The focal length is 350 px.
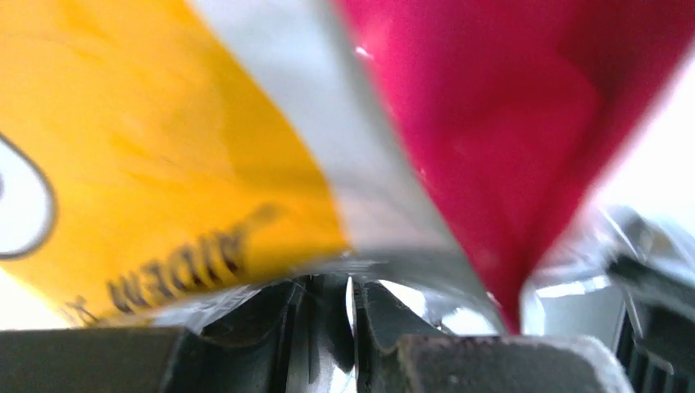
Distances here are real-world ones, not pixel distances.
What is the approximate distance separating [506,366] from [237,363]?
0.031 metres

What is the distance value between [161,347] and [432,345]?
0.025 metres

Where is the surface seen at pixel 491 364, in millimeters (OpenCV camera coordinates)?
(12, 15, 31)

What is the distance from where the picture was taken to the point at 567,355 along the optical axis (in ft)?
0.104

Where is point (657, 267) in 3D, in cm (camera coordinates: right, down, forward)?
(10.5, 2.3, 12.0)

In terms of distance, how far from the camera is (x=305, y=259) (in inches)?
4.04

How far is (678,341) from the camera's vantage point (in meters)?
0.158

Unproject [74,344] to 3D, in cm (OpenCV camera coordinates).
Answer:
(-2.6, 1.3, 3.2)

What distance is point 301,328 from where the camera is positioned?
3.46 inches

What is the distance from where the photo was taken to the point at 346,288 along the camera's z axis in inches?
4.37

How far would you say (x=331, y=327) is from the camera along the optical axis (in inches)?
4.25

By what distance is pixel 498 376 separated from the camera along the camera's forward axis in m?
0.030

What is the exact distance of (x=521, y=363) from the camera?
0.102 feet

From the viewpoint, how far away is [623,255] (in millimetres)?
126
